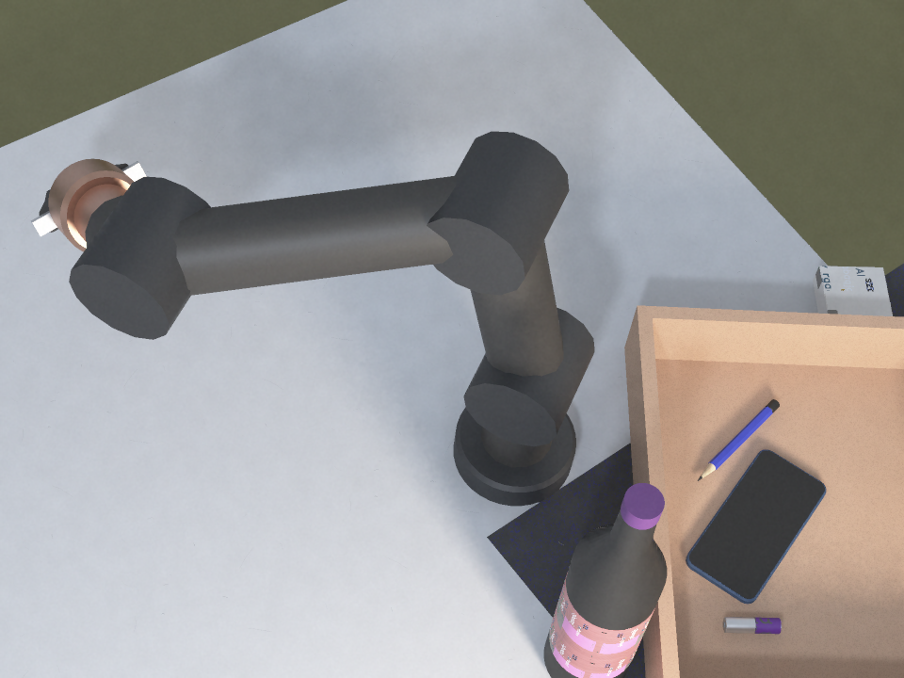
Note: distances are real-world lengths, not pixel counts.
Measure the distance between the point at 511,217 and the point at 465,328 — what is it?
41.5 centimetres

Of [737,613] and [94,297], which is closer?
[94,297]

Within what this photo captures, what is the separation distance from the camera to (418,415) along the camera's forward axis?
158.7 centimetres

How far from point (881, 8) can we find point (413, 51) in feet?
5.267

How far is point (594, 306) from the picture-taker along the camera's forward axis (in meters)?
1.671

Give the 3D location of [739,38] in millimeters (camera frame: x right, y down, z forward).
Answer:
(537, -562, 3088)

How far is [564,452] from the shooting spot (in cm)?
153.6

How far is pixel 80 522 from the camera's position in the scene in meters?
1.501

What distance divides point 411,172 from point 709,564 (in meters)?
0.528

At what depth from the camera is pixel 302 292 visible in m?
1.654

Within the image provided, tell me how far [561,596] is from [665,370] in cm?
34.7

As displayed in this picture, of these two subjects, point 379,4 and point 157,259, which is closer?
point 157,259

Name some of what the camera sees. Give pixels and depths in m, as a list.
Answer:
- battery [751, 625]: 1.475 m
- bottle [609, 592]: 1.280 m

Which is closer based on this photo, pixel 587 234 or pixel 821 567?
pixel 821 567

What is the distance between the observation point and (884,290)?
1673mm

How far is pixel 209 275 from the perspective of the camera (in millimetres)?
1266

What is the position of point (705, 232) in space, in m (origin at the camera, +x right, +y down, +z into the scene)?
(0.266, -0.112, 1.733)

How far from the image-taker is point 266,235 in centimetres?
125.8
